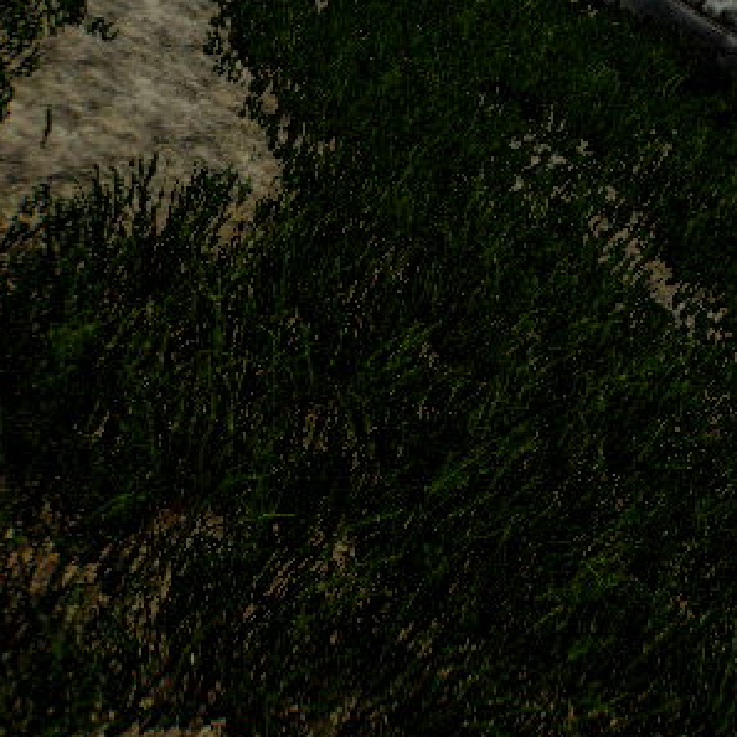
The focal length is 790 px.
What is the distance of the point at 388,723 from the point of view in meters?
3.00

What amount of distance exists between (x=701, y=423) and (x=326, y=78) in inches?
160

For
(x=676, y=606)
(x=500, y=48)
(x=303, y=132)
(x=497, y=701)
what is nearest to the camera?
(x=497, y=701)

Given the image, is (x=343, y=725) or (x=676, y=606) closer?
(x=343, y=725)

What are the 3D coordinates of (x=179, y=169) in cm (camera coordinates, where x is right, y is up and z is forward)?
(-117, 129, 513)

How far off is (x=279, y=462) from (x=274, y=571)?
43 centimetres

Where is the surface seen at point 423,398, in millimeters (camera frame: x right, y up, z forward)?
(278, -114, 3808)

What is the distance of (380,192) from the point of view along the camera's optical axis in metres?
5.34

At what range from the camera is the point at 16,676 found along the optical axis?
2631 mm

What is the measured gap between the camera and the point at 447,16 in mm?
8554

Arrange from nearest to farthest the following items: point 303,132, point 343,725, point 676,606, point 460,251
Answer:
point 343,725
point 676,606
point 460,251
point 303,132

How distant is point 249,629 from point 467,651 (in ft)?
2.52

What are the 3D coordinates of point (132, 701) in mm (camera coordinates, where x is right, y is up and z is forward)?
(-706, -1006, 2864)

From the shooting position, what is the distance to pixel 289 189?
17.5ft

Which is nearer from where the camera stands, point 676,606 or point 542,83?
point 676,606

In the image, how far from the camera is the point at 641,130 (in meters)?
7.92

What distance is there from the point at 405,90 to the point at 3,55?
3.25 metres

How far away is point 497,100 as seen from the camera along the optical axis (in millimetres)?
7601

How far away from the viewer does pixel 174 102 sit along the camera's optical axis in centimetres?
566

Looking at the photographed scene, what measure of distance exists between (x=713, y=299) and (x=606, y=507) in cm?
330

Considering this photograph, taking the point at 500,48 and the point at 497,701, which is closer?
the point at 497,701

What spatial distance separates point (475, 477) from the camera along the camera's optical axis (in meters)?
3.57

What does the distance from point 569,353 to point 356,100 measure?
10.2 ft
